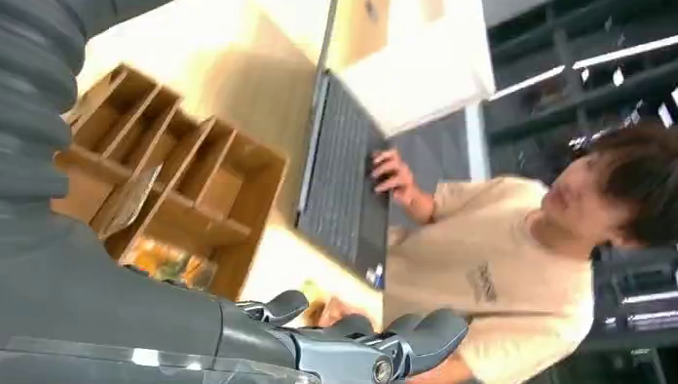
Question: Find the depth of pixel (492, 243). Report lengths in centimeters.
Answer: approximately 90.8cm

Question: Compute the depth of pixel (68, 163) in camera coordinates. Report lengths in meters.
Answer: approximately 0.357m

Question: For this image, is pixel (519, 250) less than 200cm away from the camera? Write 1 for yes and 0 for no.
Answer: 1

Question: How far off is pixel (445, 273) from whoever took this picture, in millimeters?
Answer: approximately 942mm

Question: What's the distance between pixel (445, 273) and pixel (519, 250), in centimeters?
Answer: approximately 16.8cm

